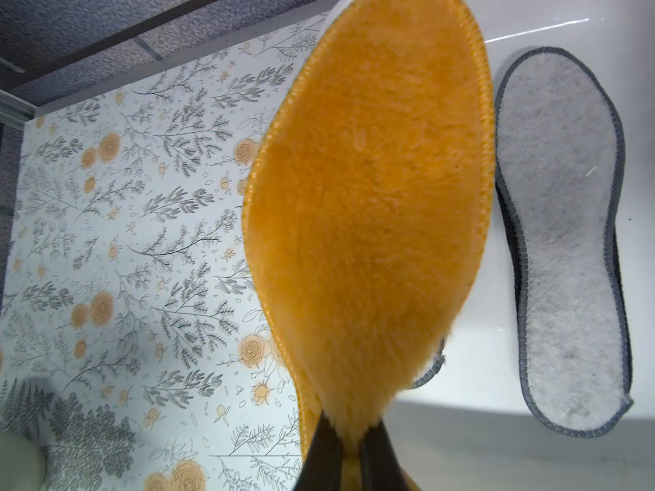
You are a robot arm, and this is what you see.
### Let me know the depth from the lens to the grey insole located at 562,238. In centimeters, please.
19.3

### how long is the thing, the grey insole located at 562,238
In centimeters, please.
26.0

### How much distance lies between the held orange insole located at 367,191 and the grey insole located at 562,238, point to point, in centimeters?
18.3

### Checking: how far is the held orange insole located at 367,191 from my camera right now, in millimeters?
83

